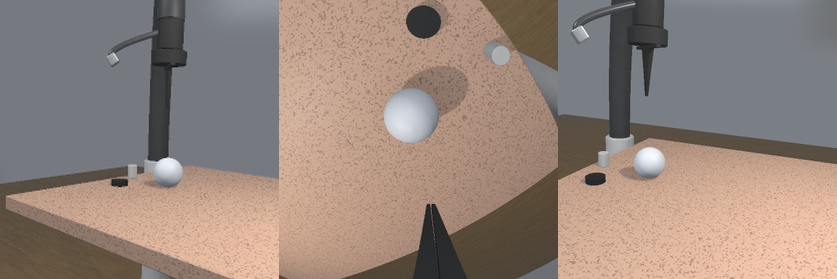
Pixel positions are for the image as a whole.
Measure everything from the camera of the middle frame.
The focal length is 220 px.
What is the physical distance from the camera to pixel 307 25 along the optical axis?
23.1 centimetres

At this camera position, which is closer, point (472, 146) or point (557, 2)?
point (472, 146)

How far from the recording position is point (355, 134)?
33.0 centimetres

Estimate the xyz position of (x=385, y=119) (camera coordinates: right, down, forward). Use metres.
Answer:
(-0.040, -0.024, 0.263)

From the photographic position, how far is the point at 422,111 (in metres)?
0.246

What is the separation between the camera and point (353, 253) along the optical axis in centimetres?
54.8

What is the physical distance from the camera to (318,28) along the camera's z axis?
236 millimetres

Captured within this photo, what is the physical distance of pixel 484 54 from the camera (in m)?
0.268

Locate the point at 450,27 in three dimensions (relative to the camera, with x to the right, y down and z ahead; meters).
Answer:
(0.043, -0.143, 0.251)

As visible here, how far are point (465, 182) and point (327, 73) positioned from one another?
1.004ft

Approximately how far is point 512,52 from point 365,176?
0.316 metres

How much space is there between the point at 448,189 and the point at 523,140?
0.553 feet

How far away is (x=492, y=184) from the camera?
1.355 feet

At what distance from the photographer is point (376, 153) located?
0.352 metres

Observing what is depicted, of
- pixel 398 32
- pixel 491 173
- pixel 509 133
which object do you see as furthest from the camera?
pixel 491 173

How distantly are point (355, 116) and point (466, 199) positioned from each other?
279 mm

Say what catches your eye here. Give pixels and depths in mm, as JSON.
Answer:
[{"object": "cap", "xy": [423, 22], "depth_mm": 235}, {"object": "cylinder", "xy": [497, 54], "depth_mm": 240}, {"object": "ball", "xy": [411, 115], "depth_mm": 243}]
